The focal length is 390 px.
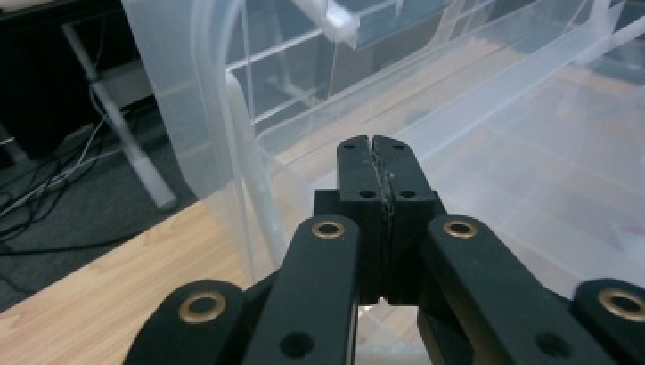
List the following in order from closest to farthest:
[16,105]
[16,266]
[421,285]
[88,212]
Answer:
1. [421,285]
2. [16,266]
3. [88,212]
4. [16,105]

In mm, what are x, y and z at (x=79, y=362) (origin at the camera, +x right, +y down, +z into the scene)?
(-190, 141, 313)

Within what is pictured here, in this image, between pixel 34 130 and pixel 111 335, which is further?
pixel 34 130

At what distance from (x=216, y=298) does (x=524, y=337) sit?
1.79 inches

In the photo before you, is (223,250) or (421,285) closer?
(421,285)

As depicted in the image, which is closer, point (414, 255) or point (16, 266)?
point (414, 255)

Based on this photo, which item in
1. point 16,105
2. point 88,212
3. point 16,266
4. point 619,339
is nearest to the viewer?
point 619,339

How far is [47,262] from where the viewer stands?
4.301 feet

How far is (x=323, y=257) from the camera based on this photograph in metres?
0.069

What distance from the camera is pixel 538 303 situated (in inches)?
2.20

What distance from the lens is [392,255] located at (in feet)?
0.291

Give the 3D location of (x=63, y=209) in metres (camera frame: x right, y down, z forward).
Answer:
(-0.974, 0.100, 1.500)

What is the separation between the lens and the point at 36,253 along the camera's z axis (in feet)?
4.419

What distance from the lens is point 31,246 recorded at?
137.3 centimetres

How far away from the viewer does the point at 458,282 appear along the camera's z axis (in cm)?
6.3

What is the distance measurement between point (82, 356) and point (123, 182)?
1.404 m

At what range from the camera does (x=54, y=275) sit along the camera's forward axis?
1271 millimetres

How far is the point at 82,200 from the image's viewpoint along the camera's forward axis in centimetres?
152.7

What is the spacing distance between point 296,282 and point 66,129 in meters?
2.120

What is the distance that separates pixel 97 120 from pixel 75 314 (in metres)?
1.775

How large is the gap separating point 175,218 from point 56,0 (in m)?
0.726

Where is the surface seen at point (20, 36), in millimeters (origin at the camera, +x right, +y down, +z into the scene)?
(-621, -302, 818)

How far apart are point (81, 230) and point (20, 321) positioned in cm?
120.9
